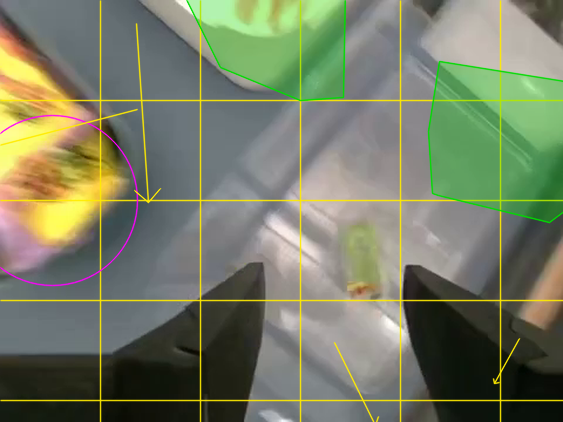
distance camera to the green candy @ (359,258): 24.4 cm
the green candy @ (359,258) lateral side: Right
